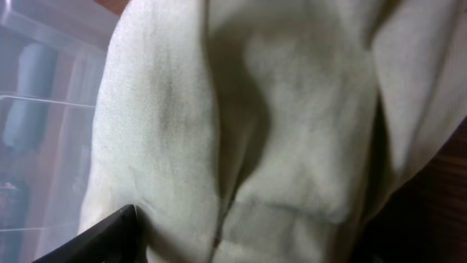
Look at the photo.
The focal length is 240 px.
* **the container at pixel (44, 109) lateral offset from the fingertips:** 0.26 meters left.
* **forward end effector travel left to the container at pixel (44, 109):** 0.23 meters.
